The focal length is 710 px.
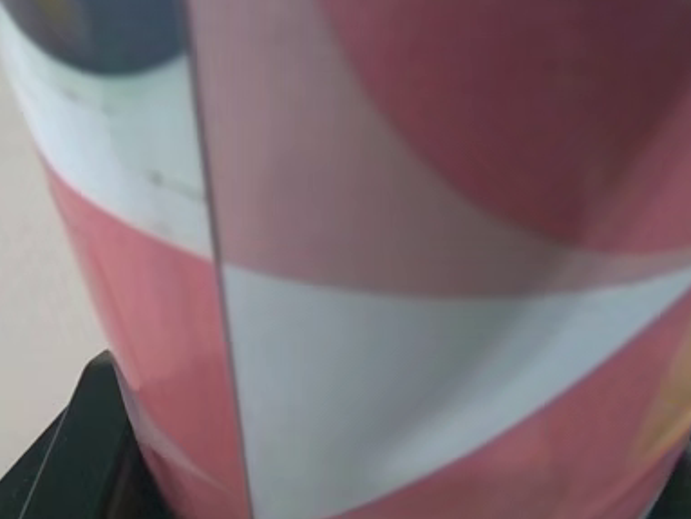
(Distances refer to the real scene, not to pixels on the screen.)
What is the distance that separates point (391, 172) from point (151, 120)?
16 mm

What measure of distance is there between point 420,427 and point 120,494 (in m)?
0.026

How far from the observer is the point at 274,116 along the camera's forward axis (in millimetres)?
45

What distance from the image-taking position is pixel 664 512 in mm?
65

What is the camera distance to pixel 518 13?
4.2 cm

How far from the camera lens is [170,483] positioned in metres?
0.060

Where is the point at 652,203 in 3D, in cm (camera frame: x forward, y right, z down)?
(5.0, 2.1, -0.4)

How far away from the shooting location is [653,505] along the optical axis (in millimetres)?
66

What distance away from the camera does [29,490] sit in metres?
0.059

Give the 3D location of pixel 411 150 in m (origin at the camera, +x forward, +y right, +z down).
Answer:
(0.045, 0.004, -0.007)

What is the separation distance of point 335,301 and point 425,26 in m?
0.019

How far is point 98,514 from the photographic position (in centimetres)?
5.7

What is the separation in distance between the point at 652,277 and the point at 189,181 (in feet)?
0.112

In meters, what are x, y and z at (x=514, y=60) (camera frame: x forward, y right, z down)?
(0.043, 0.010, -0.012)

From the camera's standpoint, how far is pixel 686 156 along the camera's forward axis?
0.049 meters

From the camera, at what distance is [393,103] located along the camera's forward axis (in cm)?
4.4
